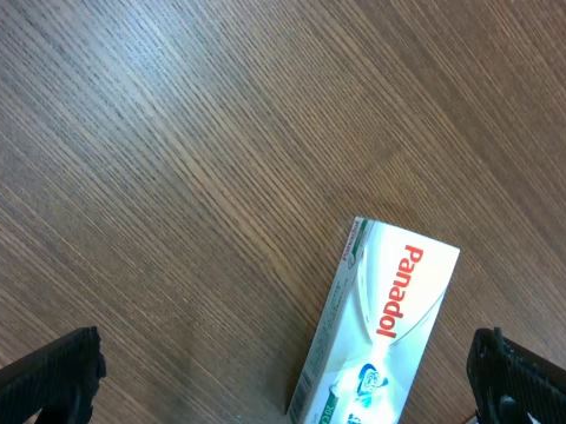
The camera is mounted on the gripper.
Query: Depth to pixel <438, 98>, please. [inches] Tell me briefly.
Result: The camera is separated from pixel <438, 98> by 8.3 inches.
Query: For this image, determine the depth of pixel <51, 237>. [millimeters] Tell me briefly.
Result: Pixel <51, 237> lies at roughly 184 millimeters from the camera.
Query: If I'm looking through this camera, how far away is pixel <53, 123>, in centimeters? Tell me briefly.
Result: The distance from the camera to pixel <53, 123> is 18.0 centimeters.
